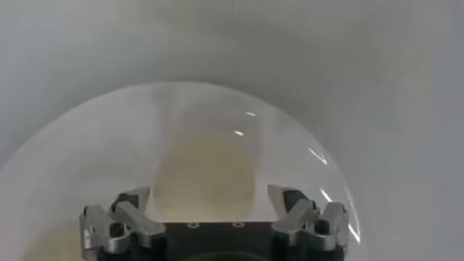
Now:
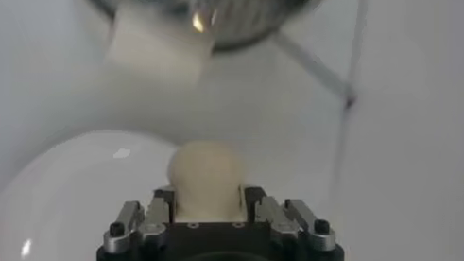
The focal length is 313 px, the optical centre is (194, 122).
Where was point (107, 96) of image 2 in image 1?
[134, 40]
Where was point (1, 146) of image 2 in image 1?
out of view
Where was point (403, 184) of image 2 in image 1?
out of view
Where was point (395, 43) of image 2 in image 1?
out of view
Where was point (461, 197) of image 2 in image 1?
out of view
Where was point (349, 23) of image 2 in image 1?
out of view
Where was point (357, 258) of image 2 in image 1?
out of view
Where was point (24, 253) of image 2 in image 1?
out of view
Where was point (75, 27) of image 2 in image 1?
out of view
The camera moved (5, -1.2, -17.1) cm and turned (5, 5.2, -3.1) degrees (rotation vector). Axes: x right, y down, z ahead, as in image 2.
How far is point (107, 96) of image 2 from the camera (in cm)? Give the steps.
Same point in image 1: (134, 40)
Lens distortion: small
Without the rotation = (134, 40) rotated by (-5, -5.2, 3.1) degrees = (109, 63)
Parallax in y = 63 − 96 = -33 px
Pixels from centre = 63 − 122 = -59 px
Depth = (focal length × move down − pixels from centre × move ahead) / parallax = (313 × (-1.2) − (-59) × (-17.1)) / (-33) = (-375.6 − 1008.9) / (-33) = -1384.5 / (-33) = 42.0 cm
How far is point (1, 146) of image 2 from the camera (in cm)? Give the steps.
Same point in image 1: out of view, so can't triangulate
Estimated depth ≈ 38.1 cm
